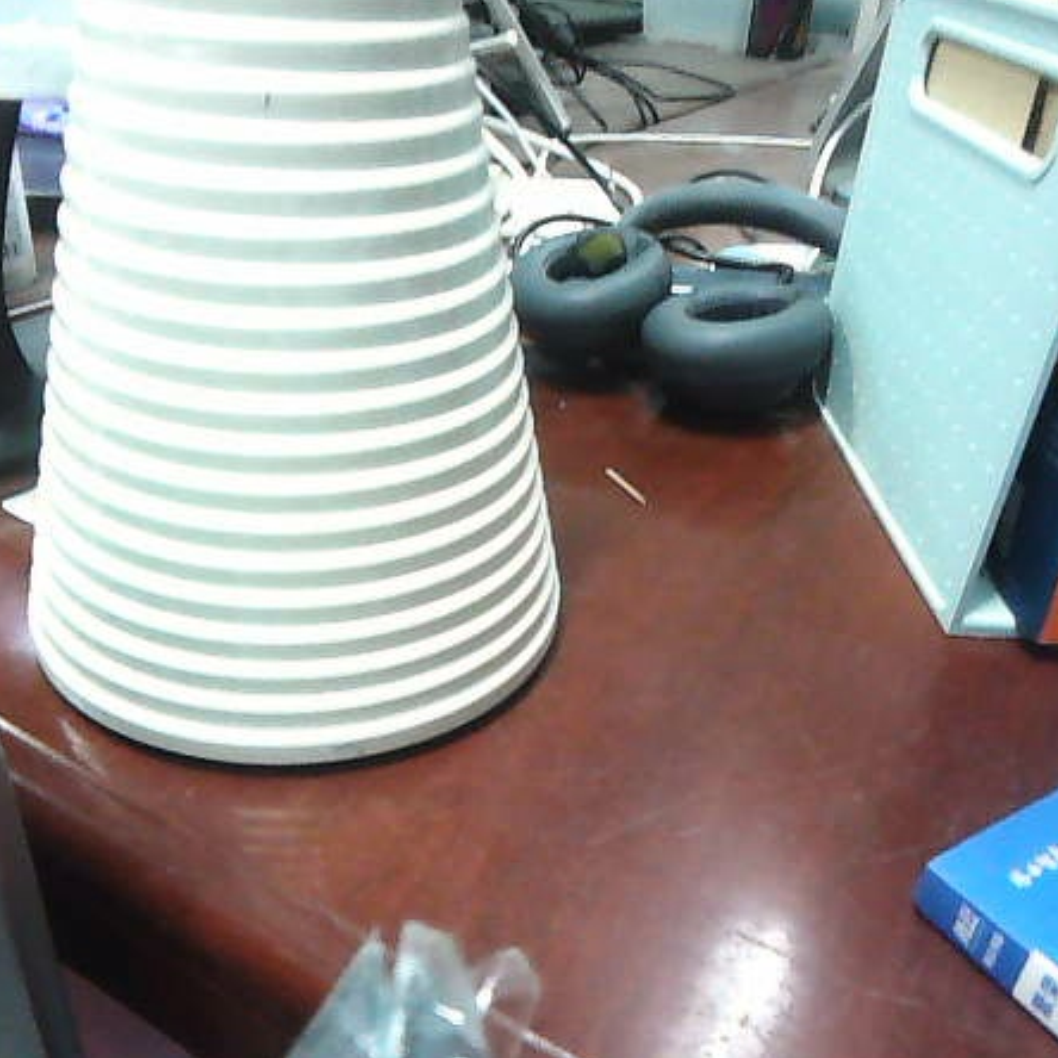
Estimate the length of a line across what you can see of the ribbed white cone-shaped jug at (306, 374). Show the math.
True size ≈ 12.9 cm
Endpoints: (48, 374), (520, 374)
Apparent size = 520 - 48 = 472 px
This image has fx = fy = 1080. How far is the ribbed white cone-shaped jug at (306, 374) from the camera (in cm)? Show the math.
Distance from the camera = focal length × true size / apparent size = 1080 × 12.9 / 472 = 29.5 cm
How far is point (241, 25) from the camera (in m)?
0.239
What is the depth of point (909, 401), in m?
0.419
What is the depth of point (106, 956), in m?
0.281
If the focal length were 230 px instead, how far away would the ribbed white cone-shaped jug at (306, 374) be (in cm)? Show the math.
Distance from the camera = focal length × true size / apparent size = 230 × 12.9 / 472 = 6.3 cm
